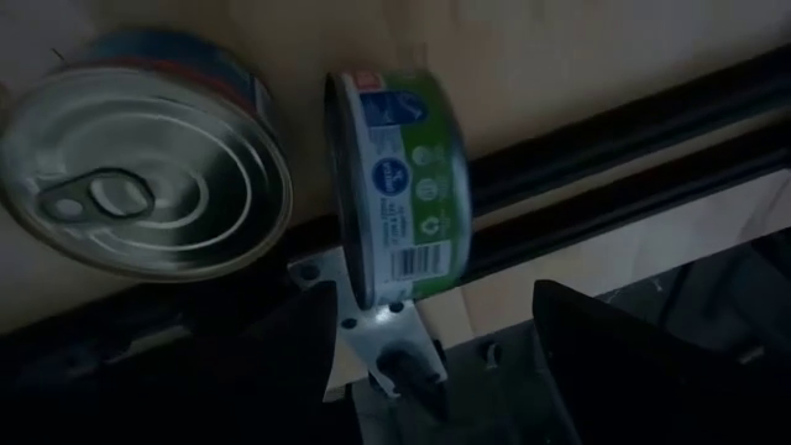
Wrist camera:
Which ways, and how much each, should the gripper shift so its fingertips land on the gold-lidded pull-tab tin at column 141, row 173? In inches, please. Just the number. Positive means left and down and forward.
(3.5, -1.1, 0.9)
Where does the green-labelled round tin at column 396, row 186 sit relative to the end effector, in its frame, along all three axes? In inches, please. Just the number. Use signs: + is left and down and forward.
(0.5, -1.1, 0.4)
